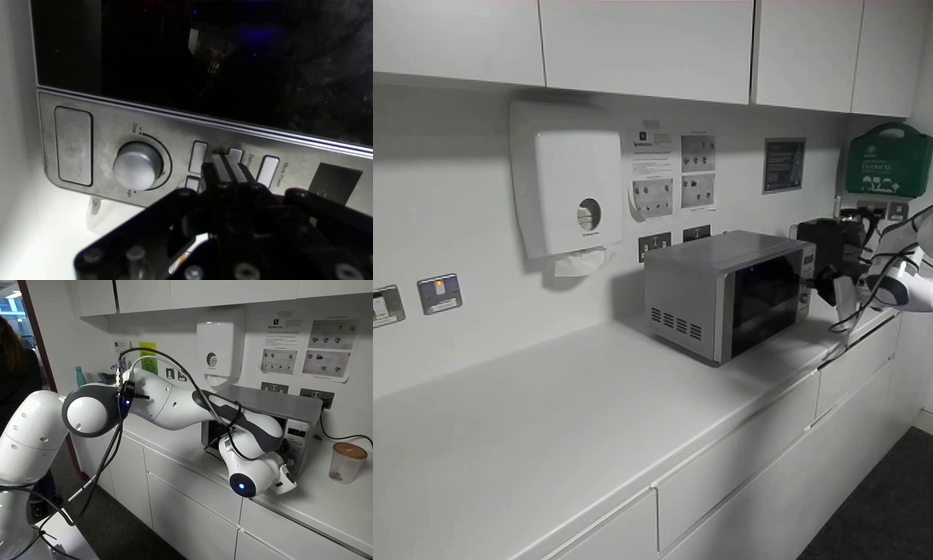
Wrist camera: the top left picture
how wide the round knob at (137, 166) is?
0.031m
